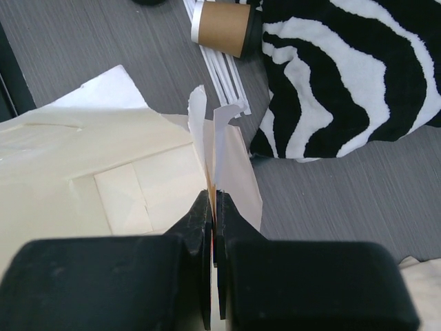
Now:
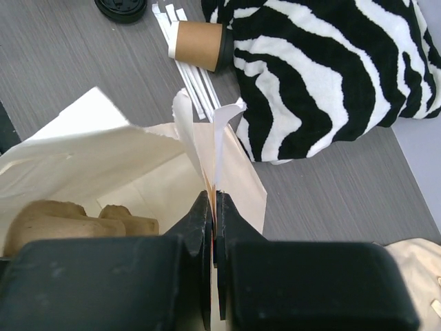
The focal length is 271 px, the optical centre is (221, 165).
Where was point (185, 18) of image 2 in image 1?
out of view
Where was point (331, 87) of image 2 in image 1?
[371, 78]
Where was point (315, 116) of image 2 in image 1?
[350, 111]
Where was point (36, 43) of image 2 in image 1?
[61, 25]
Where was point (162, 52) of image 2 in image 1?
[187, 35]
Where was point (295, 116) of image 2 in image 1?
[326, 110]
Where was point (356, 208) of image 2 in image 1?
[392, 216]
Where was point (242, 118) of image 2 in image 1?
[267, 110]
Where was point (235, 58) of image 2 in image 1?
[263, 43]
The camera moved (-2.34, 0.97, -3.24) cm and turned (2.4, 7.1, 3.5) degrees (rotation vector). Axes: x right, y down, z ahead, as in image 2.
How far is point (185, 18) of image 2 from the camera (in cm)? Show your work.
In image 1: out of view, so can't triangulate
Depth by eye ~ 52.5 cm
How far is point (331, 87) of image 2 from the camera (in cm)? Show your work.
In image 1: (371, 78)
Lens distortion: small
Without the rotation = (371, 78) rotated by (-2.4, -7.1, -3.5) degrees = (323, 87)
Parallax in x = 323 - 331 = -8 px, too small to triangulate
Depth by eye ~ 41.9 cm
